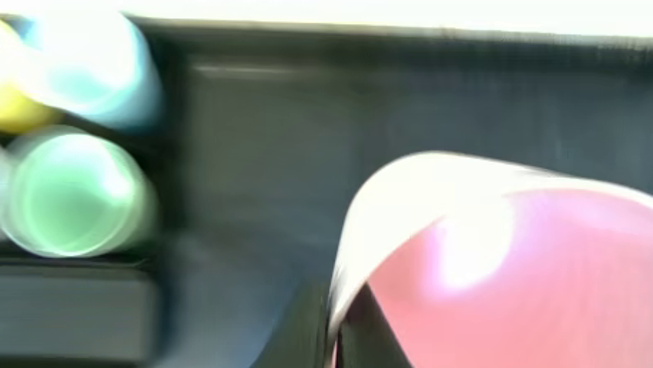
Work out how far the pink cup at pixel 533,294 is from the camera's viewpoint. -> Approximately 14.9 cm
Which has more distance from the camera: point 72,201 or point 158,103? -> Point 158,103
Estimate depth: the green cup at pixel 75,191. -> Approximately 29.2 cm
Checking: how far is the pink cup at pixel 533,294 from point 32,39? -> Approximately 31.2 cm
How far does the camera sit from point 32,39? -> Approximately 28.3 cm
